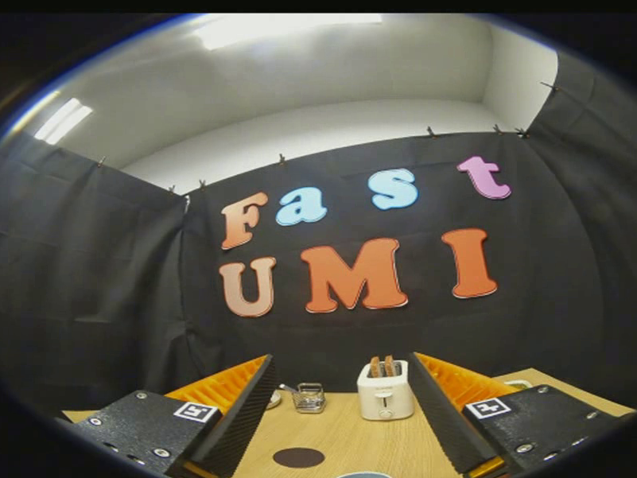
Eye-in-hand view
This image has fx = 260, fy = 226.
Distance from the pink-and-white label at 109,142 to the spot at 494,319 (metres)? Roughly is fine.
not visible
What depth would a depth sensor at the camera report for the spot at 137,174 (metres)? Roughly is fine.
2.07
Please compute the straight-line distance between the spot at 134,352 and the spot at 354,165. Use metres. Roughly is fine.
1.54
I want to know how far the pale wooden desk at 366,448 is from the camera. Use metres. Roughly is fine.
0.37
